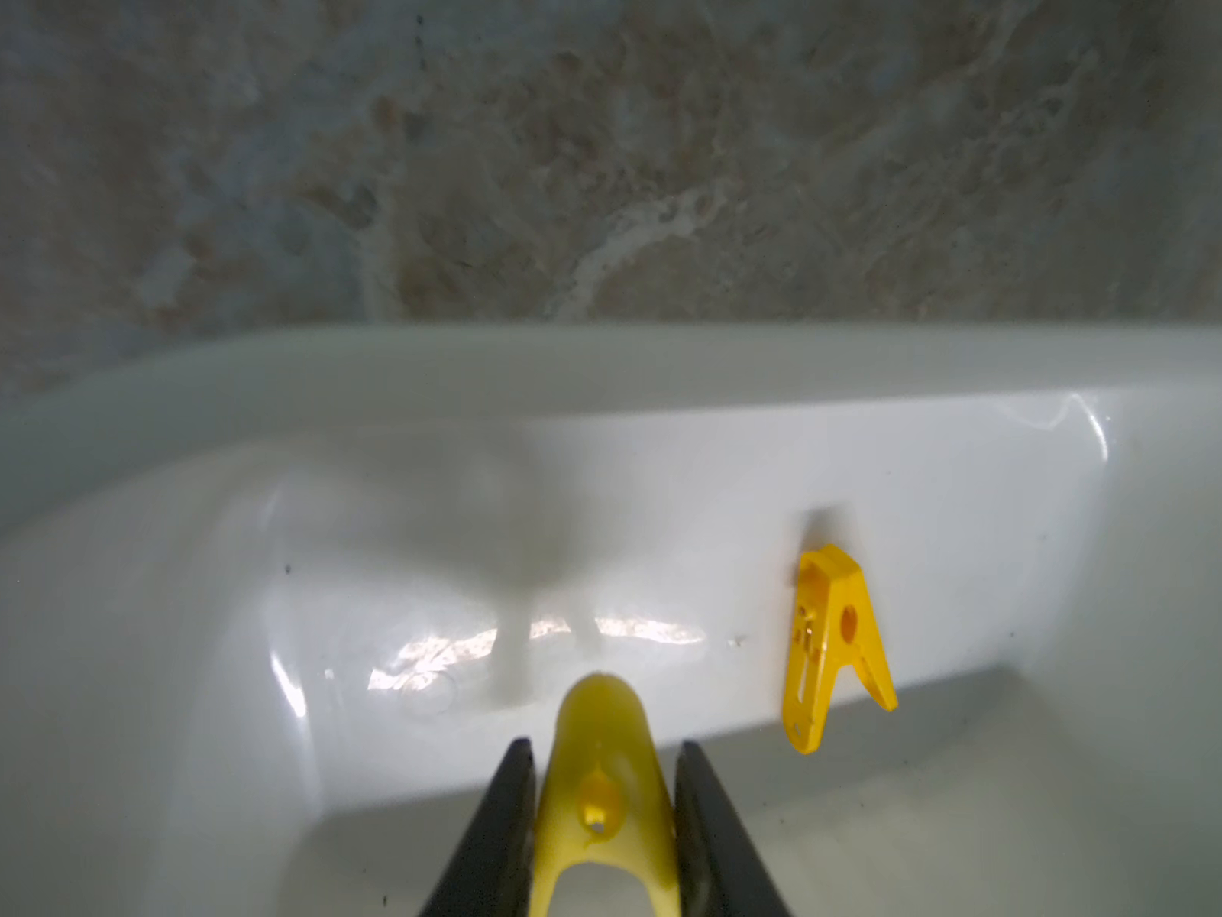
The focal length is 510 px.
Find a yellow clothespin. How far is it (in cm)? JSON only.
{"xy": [833, 628], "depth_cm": 13.3}
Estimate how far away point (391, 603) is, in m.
0.110
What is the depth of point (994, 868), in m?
0.155
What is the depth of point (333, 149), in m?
0.084
